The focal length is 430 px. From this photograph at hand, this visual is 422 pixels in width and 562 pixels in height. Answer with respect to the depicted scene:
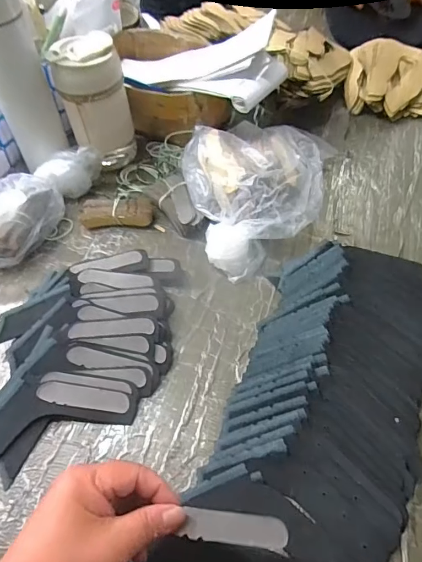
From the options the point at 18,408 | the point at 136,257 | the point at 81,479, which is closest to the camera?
the point at 81,479

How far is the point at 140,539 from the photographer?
0.27m

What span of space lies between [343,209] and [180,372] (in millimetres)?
284

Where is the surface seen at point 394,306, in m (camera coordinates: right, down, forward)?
(0.187, 0.026, 0.433)

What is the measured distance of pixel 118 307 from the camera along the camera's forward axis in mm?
442

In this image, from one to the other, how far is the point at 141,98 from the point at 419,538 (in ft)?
1.83

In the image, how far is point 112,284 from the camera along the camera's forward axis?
465 mm

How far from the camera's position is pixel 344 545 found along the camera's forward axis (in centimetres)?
32.5

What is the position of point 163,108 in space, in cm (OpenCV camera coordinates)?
(-6.2, -22.8, 56.2)

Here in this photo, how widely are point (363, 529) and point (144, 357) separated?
23.4 cm

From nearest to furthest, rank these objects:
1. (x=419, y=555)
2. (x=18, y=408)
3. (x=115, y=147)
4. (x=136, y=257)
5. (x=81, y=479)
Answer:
(x=81, y=479), (x=419, y=555), (x=18, y=408), (x=136, y=257), (x=115, y=147)

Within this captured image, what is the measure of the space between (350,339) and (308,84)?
14.82 inches

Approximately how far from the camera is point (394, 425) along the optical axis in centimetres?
36.6

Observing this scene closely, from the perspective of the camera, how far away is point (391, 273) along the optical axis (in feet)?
1.48

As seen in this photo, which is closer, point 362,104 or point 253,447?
point 253,447

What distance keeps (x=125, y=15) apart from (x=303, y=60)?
29.2 centimetres

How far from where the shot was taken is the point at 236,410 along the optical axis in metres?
0.38

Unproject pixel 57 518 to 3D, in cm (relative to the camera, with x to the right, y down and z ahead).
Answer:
(-9.3, 14.4, 25.8)

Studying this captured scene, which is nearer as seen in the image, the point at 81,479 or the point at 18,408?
the point at 81,479

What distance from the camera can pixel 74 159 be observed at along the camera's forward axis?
0.53 metres

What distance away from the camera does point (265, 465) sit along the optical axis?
357 millimetres

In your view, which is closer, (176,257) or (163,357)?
(163,357)

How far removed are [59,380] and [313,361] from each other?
238 mm
